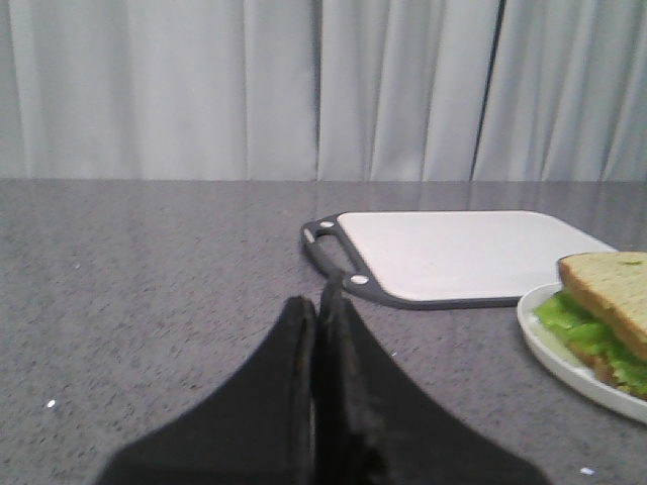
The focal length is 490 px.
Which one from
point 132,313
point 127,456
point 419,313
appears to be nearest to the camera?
point 127,456

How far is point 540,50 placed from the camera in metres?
0.825

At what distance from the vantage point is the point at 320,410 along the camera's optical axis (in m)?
0.102

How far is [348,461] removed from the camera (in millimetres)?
72

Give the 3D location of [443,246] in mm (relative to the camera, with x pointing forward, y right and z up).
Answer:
(556, 133, -29)

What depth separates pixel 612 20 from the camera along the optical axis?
828 mm

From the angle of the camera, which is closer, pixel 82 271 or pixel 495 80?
pixel 82 271

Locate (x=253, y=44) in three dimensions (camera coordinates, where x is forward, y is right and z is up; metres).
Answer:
(0.722, -0.103, 0.254)

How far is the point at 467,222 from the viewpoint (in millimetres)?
635

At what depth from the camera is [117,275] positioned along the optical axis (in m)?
0.459

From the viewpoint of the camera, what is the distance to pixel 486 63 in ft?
2.656

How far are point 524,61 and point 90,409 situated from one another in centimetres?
79.9

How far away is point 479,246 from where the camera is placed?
1.846 ft

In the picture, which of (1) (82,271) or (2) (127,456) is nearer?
(2) (127,456)

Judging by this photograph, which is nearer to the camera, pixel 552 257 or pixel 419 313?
pixel 419 313

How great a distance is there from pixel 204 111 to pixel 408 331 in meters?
0.501

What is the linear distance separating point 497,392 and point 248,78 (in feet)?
1.861

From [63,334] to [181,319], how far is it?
0.083 meters

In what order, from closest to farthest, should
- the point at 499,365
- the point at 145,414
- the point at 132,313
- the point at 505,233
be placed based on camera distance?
the point at 145,414
the point at 499,365
the point at 132,313
the point at 505,233

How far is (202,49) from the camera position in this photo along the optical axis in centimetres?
71.8

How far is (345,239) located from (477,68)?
433 mm

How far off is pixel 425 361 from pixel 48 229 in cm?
43.2

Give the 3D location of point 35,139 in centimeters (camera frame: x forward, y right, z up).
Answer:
(71.0, -41.0, 11.4)
